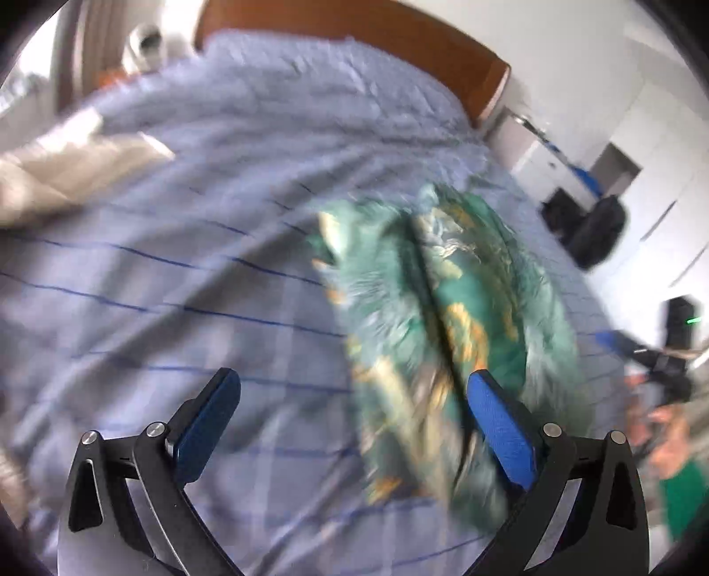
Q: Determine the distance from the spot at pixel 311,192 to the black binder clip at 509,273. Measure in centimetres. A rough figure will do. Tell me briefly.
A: I'd need a view that shows the black binder clip, and this one doesn't.
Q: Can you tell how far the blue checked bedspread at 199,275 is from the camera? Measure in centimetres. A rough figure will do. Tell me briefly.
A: Roughly 20 centimeters from the viewpoint.
